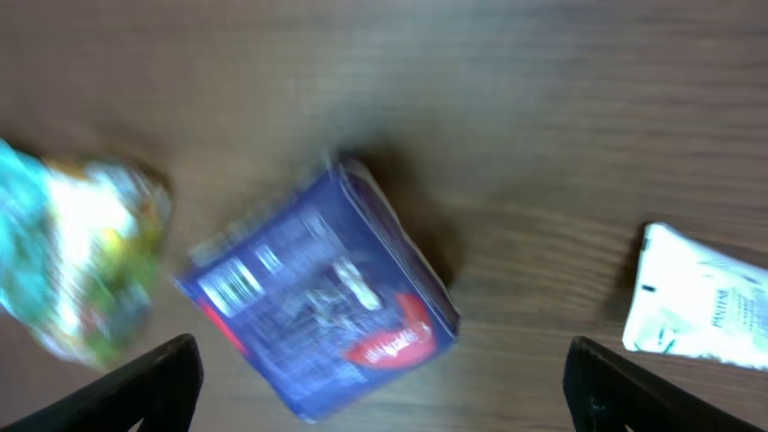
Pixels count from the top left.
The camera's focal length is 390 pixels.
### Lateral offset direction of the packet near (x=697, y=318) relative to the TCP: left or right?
right

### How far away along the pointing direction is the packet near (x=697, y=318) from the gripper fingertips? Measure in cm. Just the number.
12.2

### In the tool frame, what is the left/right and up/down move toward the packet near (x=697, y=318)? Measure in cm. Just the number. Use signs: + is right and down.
19.7, 8.8

